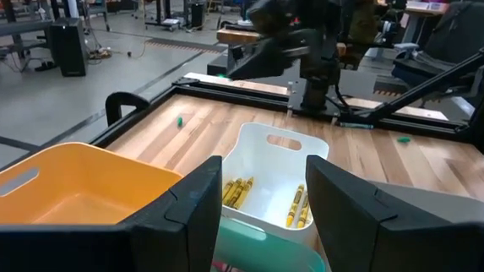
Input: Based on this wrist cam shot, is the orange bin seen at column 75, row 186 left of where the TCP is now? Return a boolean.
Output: true
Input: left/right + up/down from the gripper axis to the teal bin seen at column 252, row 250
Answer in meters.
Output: The sideways and vertical offset from the gripper's axis to the teal bin seen at column 252, row 250 is 0.001 m to the right and 0.176 m down.
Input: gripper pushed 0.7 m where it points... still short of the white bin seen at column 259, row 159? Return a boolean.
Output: false
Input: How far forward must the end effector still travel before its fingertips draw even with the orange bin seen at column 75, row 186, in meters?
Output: It's 0.227 m.
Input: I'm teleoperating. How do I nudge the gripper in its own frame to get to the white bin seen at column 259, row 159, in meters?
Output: The gripper should go 0.020 m to the right, 0.166 m down and 0.326 m forward.
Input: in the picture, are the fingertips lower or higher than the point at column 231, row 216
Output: In the picture, the fingertips appear higher than the point at column 231, row 216.
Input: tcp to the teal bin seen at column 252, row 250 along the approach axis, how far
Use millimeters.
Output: 133 mm ahead.
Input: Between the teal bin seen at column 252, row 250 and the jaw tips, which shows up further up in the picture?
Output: In the picture, the jaw tips appear further up.
